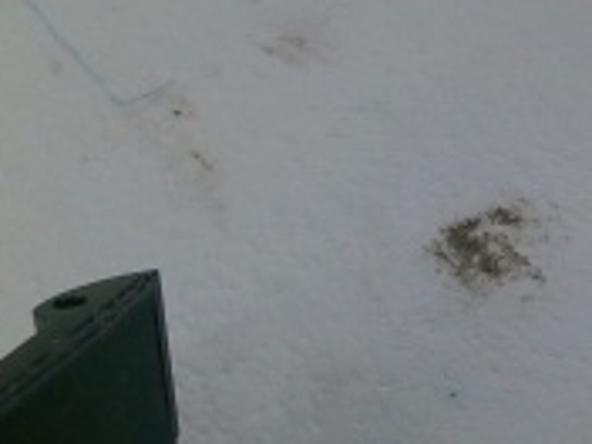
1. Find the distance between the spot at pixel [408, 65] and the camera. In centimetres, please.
18.2 centimetres
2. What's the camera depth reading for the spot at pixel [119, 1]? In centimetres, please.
19.9 centimetres
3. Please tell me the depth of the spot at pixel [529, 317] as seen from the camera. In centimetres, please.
13.8 centimetres
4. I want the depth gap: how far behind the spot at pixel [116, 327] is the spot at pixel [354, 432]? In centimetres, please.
4.6 centimetres
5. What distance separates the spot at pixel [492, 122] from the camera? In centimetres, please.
16.9 centimetres
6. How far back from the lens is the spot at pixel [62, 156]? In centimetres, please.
17.0 centimetres
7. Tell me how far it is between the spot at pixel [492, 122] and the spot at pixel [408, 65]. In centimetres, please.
2.7 centimetres
